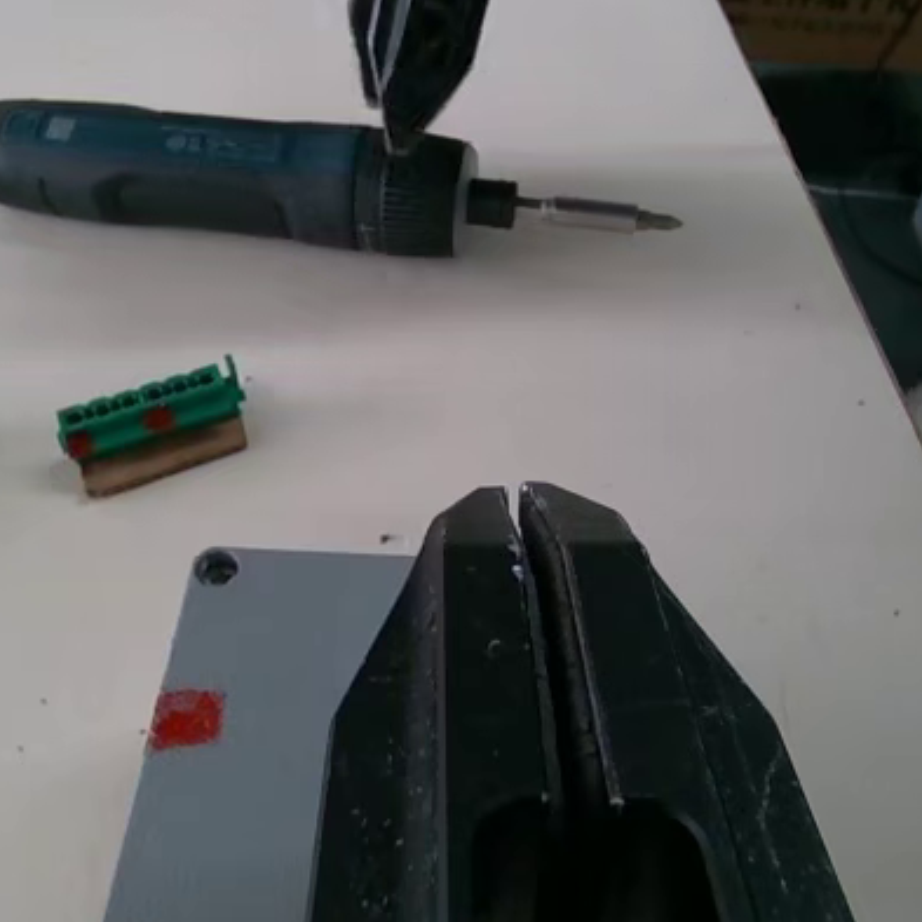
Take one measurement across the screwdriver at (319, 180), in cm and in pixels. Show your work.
Physical size ≈ 3.6 cm
Edges: (313, 243), (326, 126)
Size in the image = √((326 - 313)² + (243 - 126)²) = 118 px
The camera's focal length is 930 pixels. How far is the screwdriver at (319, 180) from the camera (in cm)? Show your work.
Distance = focal length · physical size / size in the image = 930 · 3.6 / 118 = 28.4 cm
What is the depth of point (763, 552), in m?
0.235
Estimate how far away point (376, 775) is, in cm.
6.1
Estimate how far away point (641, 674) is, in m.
0.065
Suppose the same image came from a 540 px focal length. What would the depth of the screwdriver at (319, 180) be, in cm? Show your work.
Distance = focal length · physical size / size in the image = 540 · 3.6 / 118 = 16.5 cm
